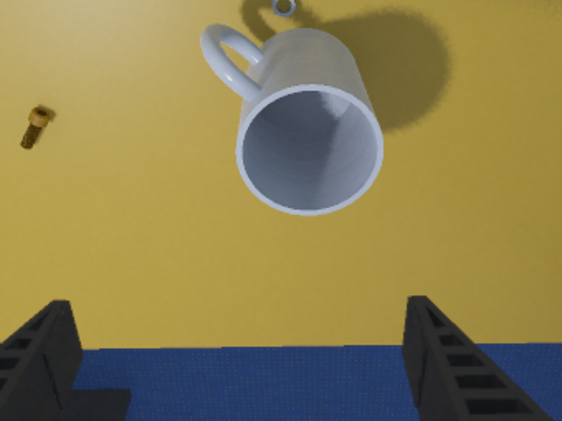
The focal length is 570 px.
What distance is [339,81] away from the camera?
0.876ft

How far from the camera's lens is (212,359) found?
1.796 m

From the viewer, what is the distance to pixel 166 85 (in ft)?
1.167

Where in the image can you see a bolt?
[35, 126]

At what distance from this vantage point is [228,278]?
44.2 cm

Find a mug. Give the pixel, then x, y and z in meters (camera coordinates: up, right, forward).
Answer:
[301,129], at (0.053, 0.013, 0.369)

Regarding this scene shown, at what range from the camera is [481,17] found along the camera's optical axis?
1.097 ft

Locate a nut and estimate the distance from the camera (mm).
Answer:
[283, 12], 327 mm
